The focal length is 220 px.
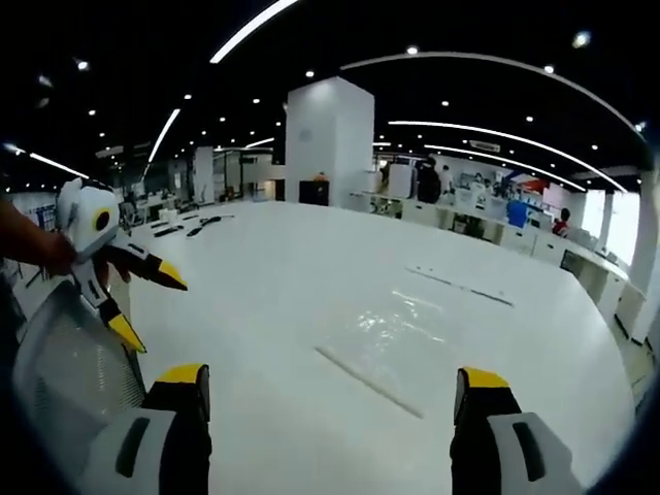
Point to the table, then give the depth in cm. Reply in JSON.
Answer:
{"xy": [290, 259], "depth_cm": 58.7}

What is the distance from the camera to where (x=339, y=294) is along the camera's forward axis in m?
0.43

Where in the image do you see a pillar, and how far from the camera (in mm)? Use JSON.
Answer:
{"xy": [329, 144], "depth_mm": 2504}

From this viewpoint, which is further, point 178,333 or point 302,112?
point 302,112

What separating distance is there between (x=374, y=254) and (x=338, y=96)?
2.74 metres

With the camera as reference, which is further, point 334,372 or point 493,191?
point 493,191

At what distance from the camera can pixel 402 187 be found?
2.35m

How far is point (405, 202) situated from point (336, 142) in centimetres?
115.9

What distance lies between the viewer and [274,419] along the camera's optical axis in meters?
0.18

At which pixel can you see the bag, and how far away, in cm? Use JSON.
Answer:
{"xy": [413, 339], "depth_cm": 31.2}

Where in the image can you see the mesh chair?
[73, 360]

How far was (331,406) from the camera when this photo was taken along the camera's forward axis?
0.678 ft

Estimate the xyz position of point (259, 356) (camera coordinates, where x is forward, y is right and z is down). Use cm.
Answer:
(27.0, -9.7, 12.2)

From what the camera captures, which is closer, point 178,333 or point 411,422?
point 411,422

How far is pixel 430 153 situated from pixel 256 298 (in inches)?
250.48

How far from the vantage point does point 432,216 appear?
2184 millimetres

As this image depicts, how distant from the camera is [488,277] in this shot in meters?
0.53

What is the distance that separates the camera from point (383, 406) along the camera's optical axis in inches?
8.09

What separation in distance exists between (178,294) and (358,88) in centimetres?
353.0

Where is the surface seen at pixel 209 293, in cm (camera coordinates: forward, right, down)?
(40.3, -25.0, 5.6)

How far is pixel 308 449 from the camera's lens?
0.16 m
